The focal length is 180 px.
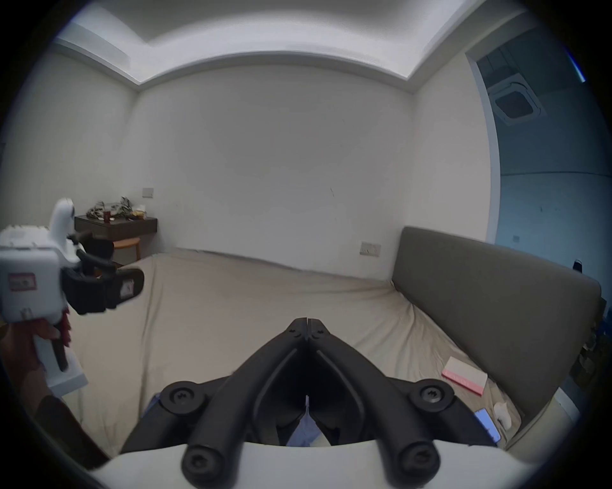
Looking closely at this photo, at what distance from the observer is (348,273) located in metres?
1.509

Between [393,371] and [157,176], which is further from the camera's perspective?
[157,176]

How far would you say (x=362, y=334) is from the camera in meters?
0.711

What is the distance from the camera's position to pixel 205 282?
934 mm

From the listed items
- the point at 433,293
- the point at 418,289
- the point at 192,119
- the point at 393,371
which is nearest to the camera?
the point at 393,371

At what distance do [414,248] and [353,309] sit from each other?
0.676 metres

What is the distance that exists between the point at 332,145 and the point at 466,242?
3.857 feet

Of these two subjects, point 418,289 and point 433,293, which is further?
point 418,289

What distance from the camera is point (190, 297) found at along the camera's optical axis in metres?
0.747

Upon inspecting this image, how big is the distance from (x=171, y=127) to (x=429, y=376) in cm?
255.0

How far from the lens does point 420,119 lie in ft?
3.789

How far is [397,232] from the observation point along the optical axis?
1.448m

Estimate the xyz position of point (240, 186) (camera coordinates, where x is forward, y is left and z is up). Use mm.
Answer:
(1360, 525, 472)

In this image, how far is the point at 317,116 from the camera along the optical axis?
1259mm

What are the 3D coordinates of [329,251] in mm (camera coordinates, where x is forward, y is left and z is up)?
(1471, -195, -51)

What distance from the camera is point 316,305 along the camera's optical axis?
0.937 meters

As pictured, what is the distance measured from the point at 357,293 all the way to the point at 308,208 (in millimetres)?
738

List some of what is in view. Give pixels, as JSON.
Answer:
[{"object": "phone", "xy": [487, 424]}, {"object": "pink-edged box", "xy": [463, 375]}, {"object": "grey headboard", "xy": [490, 297]}]
